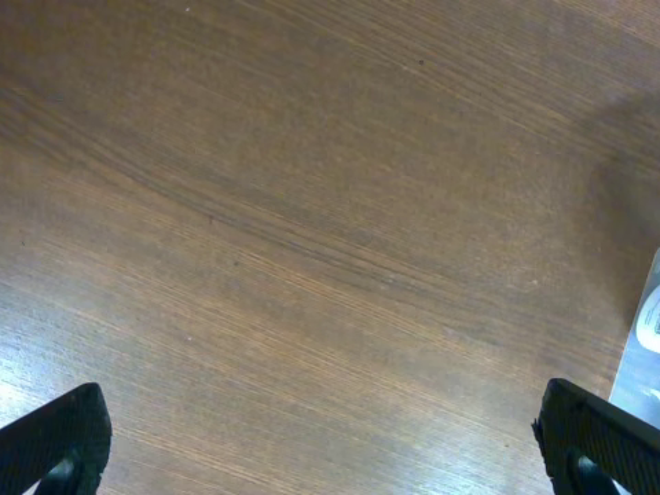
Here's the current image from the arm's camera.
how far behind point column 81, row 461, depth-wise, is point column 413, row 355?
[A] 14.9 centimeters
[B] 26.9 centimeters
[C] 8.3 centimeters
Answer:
[B] 26.9 centimeters
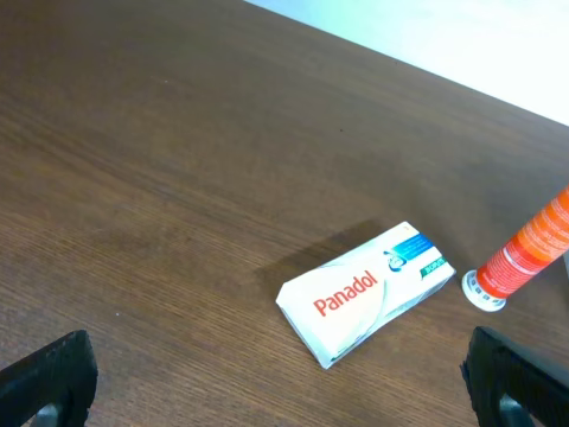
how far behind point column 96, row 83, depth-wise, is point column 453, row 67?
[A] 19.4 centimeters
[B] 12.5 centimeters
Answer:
[A] 19.4 centimeters
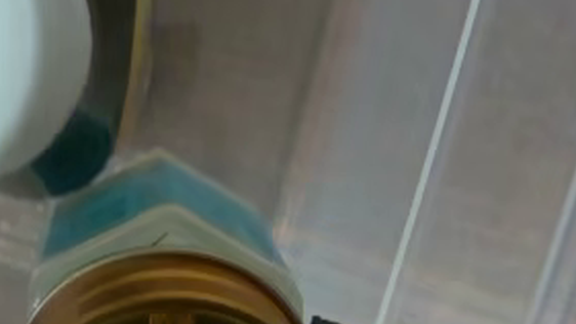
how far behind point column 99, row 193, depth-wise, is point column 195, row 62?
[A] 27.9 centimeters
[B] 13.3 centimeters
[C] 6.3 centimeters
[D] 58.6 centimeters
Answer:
[C] 6.3 centimeters
